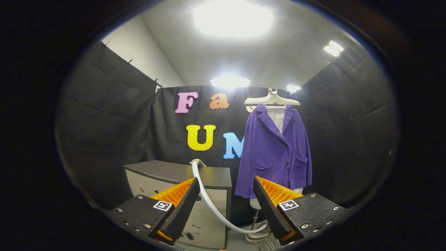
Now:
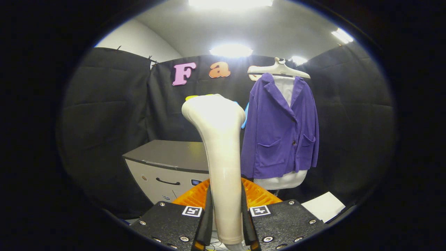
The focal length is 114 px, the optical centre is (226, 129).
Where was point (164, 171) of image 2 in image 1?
[164, 185]
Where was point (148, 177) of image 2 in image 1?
[146, 189]
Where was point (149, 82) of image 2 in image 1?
[153, 105]
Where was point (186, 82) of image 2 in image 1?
[188, 111]
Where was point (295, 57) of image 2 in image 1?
[289, 86]
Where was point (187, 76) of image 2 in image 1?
[189, 105]
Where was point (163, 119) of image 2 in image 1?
[163, 143]
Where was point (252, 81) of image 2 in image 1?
[248, 113]
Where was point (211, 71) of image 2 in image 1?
[212, 102]
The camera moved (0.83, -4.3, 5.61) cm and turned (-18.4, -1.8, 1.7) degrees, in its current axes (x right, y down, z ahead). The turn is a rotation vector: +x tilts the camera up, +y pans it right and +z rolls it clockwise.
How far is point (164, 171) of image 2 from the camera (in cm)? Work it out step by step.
Same point in image 1: (164, 185)
Lens distortion: too large to triangulate
Estimated depth ≈ 34.1 cm
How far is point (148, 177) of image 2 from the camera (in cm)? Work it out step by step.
Same point in image 1: (146, 189)
Lens distortion: too large to triangulate
Estimated depth ≈ 35.9 cm
